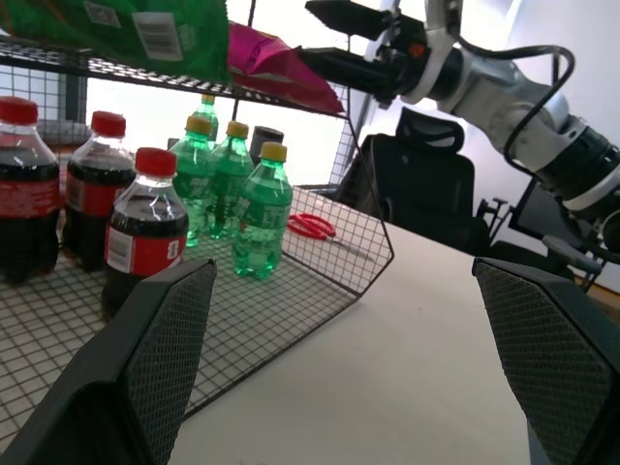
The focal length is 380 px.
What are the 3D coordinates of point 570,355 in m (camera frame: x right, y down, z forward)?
(0.046, 0.022, 0.066)

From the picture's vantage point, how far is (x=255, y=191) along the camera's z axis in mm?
417

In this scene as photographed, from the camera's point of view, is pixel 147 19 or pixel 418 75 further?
pixel 418 75

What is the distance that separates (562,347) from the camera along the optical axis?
0.07m

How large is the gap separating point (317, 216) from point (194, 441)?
1.746 ft

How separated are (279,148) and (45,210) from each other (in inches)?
8.93

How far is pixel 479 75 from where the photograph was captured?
327 mm

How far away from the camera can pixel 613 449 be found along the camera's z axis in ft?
0.20

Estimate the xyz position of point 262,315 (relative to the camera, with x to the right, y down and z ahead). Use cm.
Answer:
(-4.9, 8.6, 39.5)

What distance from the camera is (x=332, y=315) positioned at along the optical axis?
1.395 feet

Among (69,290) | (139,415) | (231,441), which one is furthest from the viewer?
(69,290)

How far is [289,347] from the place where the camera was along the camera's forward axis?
0.36 meters

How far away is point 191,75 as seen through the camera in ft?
0.89

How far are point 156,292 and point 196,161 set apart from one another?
38.7 centimetres

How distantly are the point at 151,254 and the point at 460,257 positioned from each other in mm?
624

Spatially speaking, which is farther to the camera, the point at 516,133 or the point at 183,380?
the point at 516,133

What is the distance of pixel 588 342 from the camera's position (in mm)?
62

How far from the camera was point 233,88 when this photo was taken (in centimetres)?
31.8

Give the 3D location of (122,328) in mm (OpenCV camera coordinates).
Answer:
(-32, 17, 65)

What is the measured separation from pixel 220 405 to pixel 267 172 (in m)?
0.24

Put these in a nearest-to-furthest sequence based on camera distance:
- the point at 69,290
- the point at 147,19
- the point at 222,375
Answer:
the point at 147,19 < the point at 222,375 < the point at 69,290

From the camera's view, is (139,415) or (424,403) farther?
(424,403)

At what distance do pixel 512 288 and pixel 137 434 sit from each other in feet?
0.26
